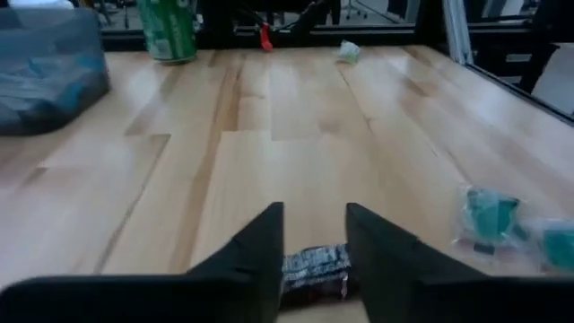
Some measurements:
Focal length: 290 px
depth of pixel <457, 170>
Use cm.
About 20.9cm
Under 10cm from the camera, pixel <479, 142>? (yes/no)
No
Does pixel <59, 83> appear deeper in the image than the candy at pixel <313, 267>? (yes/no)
Yes
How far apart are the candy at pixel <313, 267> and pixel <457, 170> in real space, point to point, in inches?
About 5.5in
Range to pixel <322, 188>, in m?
About 0.194m
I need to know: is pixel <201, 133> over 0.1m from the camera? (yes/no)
Yes
